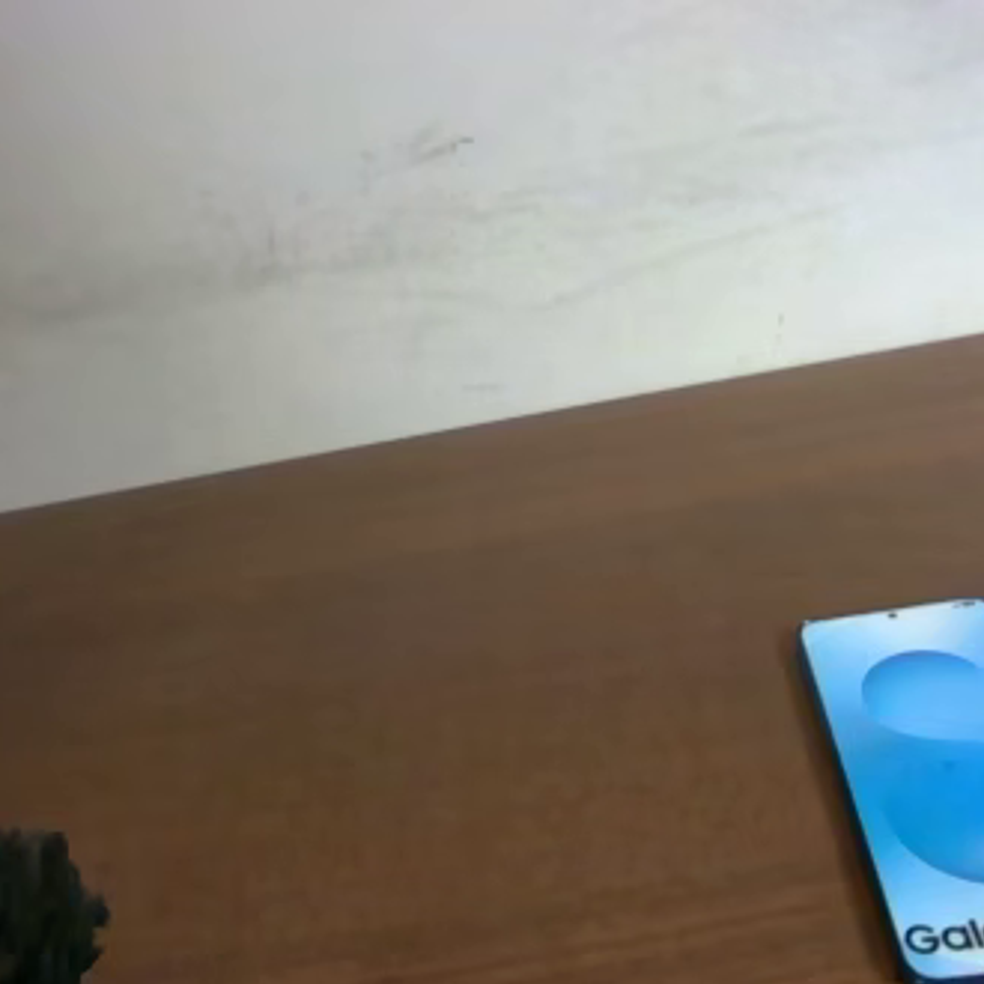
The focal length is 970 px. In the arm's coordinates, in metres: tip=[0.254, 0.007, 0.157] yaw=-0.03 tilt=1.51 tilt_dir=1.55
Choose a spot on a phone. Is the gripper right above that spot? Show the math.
Phone: pixel (952, 735)
Where the gripper would land: below the picture
Offset right in the picture ≈ 0.109 m
Offset up in the picture ≈ 0.180 m
Picture right, in the arm's axes = (cos(yaw), sin(yaw)) = (cos(-0.03), sin(-0.03)) = (1.000, -0.030)
Picture up, in the arm's axes = (-sin(yaw), cos(yaw)) = (0.030, 1.000)
Move = offset right × picture right + offset up × picture up = 0.109 × (1.000, -0.030) + 0.180 × (0.030, 1.000) = (0.114, 0.177) m
New position = tip + move = (0.254, 0.007) + (0.114, 0.177) = (0.368, 0.184) m
Length of the move = √(0.114² + 0.177²) = 0.211 m
Lined up (within 0.02 m)? 0.211 ≥ 0.02, so no
